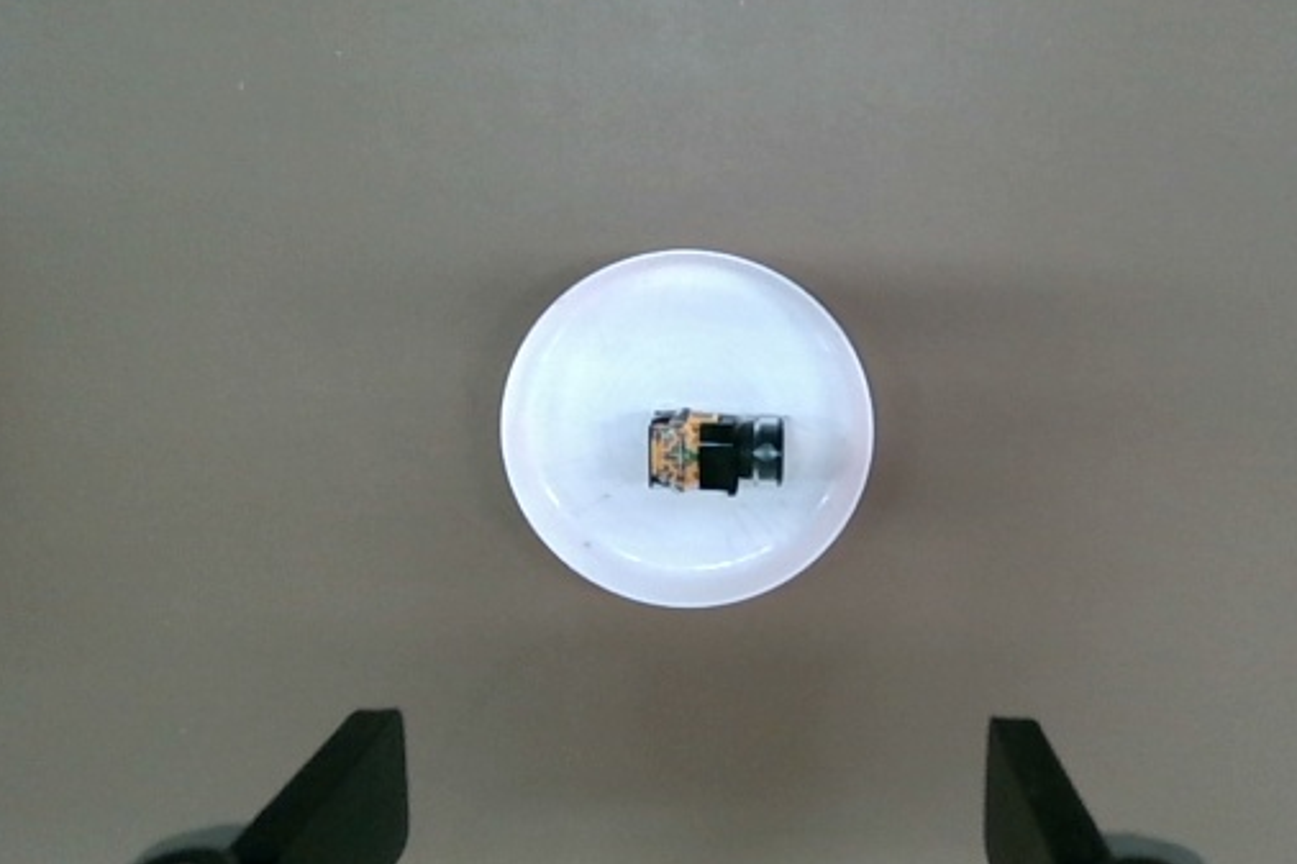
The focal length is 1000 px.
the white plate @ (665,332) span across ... 7 inches
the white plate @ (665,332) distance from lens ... 20 inches
